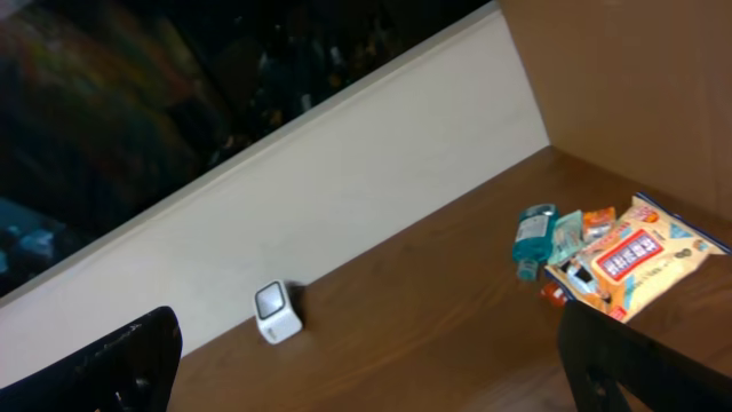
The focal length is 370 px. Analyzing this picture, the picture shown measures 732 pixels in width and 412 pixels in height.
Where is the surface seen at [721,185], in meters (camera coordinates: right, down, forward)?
(0.544, -0.028, 0.558)

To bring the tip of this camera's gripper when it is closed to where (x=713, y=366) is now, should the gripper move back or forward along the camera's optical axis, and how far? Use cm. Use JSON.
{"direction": "forward", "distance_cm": 35.1}

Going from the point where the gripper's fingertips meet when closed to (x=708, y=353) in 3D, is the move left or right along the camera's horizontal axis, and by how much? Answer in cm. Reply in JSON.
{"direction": "right", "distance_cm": 43.1}

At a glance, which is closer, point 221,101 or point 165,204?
point 165,204

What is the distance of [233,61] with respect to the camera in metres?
0.946

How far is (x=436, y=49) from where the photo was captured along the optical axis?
2.628 feet

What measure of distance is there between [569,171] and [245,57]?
83.5 cm

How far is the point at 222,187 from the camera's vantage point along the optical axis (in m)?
0.837

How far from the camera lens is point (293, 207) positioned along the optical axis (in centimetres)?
88.8

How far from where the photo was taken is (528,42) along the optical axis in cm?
77.7

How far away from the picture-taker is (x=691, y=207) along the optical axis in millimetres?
624

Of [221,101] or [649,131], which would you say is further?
[221,101]

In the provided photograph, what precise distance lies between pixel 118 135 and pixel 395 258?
0.778m

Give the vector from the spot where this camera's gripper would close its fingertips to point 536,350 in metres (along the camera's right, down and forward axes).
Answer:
(0.267, 0.189, 0.469)

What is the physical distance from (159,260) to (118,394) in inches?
36.36

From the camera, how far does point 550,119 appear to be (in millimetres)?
879

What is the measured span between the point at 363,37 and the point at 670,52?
0.672 m

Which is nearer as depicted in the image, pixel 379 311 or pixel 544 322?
pixel 544 322

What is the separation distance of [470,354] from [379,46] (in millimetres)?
780

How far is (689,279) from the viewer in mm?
533

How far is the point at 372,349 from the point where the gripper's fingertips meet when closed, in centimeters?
67.5

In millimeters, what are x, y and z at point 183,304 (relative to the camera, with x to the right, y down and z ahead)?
(-456, 256, 940)

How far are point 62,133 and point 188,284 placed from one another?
1.630ft

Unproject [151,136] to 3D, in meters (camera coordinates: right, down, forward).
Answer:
(-0.557, -0.178, 0.972)

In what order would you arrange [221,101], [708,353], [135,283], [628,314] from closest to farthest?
[708,353] → [628,314] → [135,283] → [221,101]

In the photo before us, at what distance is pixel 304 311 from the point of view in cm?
91.0

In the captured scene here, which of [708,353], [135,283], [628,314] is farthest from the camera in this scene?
[135,283]
